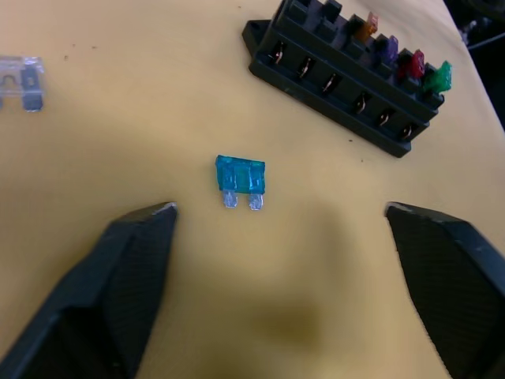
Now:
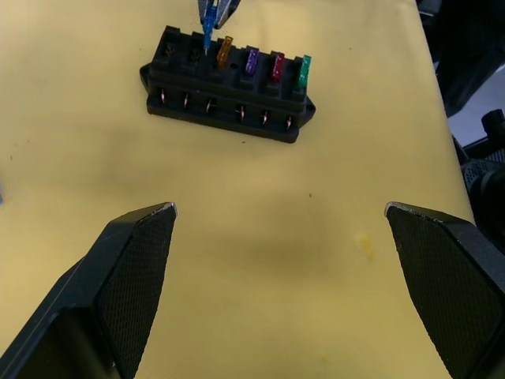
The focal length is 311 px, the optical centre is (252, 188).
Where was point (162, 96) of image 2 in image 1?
[279, 55]
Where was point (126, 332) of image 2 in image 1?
on the gripper
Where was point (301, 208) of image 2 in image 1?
hidden
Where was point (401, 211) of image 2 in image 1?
on the gripper
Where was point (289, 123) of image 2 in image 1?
[408, 132]
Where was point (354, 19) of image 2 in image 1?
hidden
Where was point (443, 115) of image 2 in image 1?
out of view
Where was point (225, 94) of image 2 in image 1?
[354, 75]
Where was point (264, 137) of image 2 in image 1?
[371, 142]
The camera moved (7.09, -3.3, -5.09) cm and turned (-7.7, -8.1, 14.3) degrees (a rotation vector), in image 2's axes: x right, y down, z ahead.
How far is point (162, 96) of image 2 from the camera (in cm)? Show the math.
In image 1: (279, 55)
Lens distortion: small
Without the rotation = (279, 55) rotated by (7.7, 8.1, -14.3) degrees = (285, -9)
Shift in x = 285 - 162 = 123 px
Pixels from centre = 285 - 252 = 33 px
Depth = (focal length * move right - pixels from centre * move ahead) / shift = (311 * 7.09 - 33 * (-5.09)) / 123 = (2204.99 - (-167.97)) / 123 = 2372.96 / 123 = 19.3 cm
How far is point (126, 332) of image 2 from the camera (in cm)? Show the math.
In image 1: it moves with the camera, so can't triangulate
Depth by eye ≈ 6.6 cm
